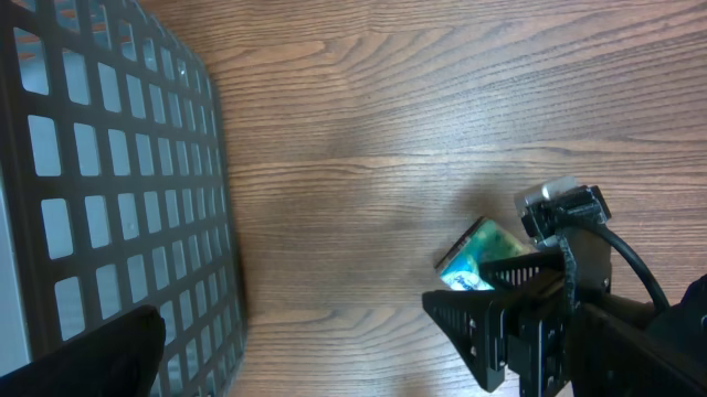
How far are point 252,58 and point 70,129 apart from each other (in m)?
0.247

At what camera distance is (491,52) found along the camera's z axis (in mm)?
348

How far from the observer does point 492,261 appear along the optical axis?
31.4 cm

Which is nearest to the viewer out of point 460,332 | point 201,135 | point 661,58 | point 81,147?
point 81,147

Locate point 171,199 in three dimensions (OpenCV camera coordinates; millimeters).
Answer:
(-123, 0, 240)

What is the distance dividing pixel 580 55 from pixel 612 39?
0.031 meters

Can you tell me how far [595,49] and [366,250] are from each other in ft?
0.970

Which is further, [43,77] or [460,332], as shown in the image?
[460,332]

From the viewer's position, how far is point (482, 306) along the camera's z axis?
220mm

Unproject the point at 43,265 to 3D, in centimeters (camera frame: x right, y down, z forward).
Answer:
(-11.9, 2.5, 13.6)

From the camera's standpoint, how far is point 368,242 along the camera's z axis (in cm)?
37.5

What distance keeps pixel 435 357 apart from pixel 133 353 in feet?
1.169

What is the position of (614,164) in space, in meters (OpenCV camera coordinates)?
(0.251, -0.034, 0.343)

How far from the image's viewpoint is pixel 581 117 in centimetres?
34.3

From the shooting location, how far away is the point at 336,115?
1.210 feet

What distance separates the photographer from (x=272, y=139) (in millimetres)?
378

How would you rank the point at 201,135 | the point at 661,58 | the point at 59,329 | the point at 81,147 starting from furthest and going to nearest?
the point at 661,58 → the point at 201,135 → the point at 81,147 → the point at 59,329

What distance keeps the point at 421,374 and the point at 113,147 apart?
0.349m

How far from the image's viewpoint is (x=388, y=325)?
0.380 metres

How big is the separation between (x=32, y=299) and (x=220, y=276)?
0.185m

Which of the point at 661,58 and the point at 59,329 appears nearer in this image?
the point at 59,329

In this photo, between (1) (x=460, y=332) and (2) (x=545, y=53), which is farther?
(2) (x=545, y=53)

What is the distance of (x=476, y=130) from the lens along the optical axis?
13.96 inches
